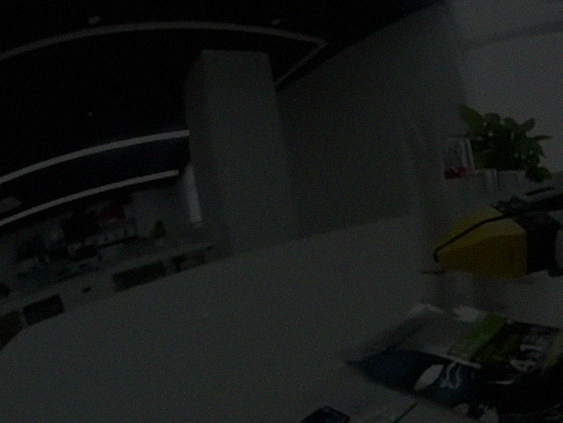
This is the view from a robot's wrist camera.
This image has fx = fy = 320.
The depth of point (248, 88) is 295.2 cm.
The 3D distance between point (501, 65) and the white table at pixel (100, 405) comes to 283.6 cm.
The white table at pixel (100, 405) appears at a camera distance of 19.9 cm.
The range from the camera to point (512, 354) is 14.8 cm.
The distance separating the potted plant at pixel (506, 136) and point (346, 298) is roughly 81.3 cm.
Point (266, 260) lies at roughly 77.7 cm from the camera.
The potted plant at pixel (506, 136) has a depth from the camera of 78.7 cm.
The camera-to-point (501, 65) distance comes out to 190.3 cm.
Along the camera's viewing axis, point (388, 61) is 276.1 cm out.
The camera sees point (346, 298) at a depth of 35.4 cm.
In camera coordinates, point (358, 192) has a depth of 331.1 cm.
